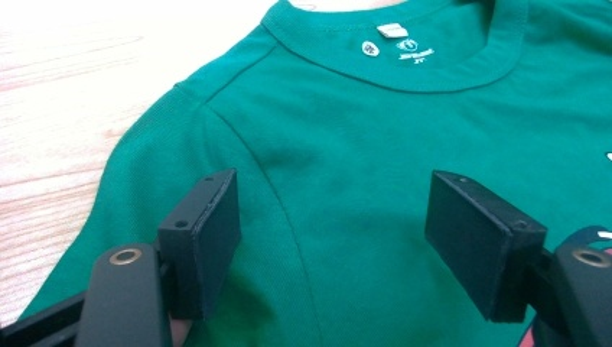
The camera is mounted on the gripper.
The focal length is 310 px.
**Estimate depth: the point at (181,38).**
0.159 metres

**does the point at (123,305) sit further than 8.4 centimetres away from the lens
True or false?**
false

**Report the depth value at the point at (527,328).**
0.088 metres

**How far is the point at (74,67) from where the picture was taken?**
0.141 metres

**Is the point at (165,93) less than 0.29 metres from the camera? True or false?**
true

